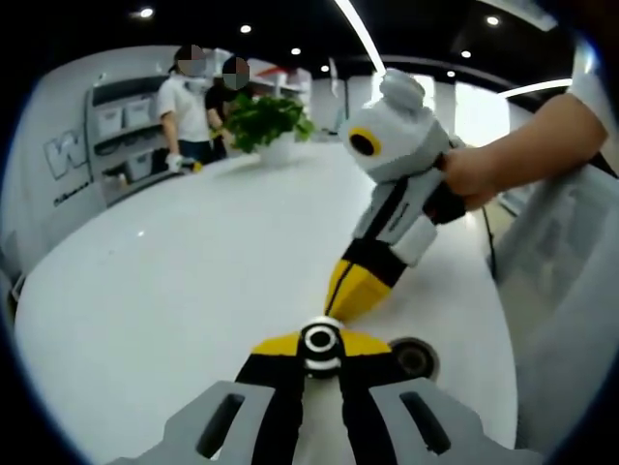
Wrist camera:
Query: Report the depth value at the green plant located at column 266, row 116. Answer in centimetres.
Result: The camera is 60.7 cm from the green plant located at column 266, row 116.
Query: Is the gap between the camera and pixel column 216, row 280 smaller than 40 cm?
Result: yes
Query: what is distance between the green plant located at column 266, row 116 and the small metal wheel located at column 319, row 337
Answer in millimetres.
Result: Straight line: 706 mm.
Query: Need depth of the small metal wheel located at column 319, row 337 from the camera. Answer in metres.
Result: Somewhere near 0.121 m.
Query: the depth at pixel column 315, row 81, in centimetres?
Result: It's 405.4 cm away.
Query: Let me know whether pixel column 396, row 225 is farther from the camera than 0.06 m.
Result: yes
